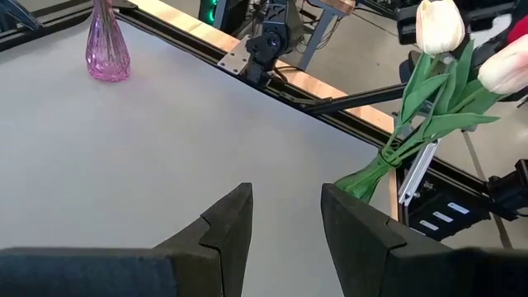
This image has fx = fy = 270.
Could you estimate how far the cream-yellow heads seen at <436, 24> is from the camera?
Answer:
About 22.9 centimetres
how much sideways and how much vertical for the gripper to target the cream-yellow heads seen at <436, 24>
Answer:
Right by 13.7 centimetres; up by 8.0 centimetres
